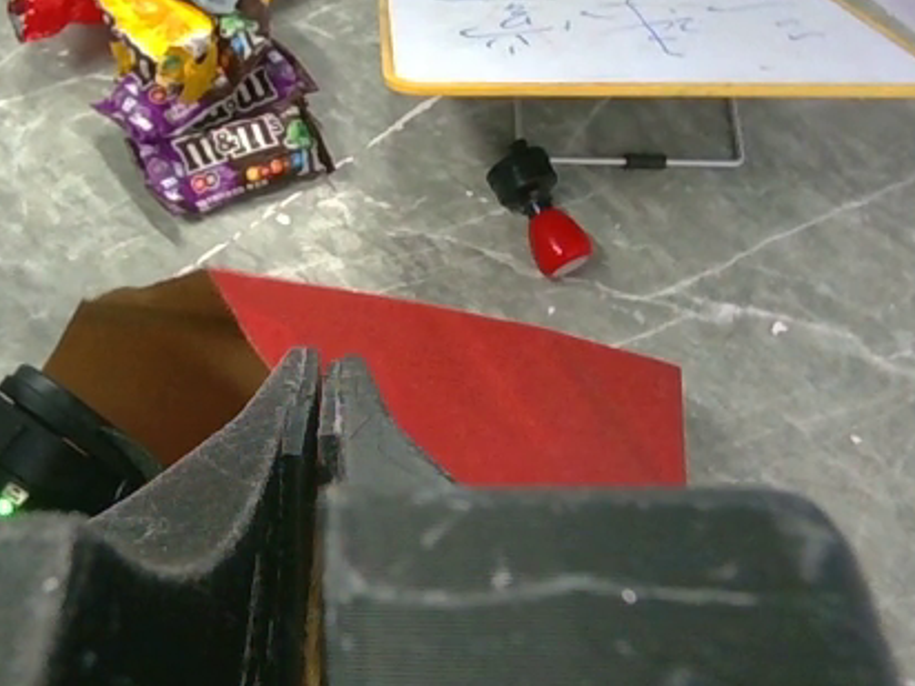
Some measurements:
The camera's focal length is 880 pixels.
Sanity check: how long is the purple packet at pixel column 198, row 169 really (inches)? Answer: 4.4
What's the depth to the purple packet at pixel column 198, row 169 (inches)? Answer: 21.9
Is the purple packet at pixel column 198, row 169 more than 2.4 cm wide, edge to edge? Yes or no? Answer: yes
